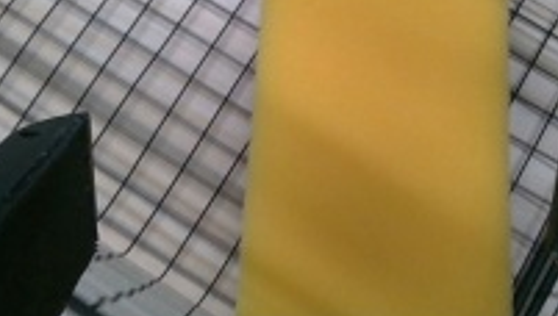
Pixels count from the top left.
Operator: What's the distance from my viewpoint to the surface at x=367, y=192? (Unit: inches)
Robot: That's 6.0 in.
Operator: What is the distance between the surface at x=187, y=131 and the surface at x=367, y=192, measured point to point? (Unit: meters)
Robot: I'd say 0.066 m.
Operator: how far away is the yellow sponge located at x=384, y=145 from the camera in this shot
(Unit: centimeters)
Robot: Its depth is about 15.4 cm.
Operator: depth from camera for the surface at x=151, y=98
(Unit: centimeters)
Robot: It's about 19.2 cm away.
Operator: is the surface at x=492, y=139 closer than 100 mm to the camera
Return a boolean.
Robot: False
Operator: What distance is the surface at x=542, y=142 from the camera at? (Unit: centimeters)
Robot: 19.2 cm, roughly.
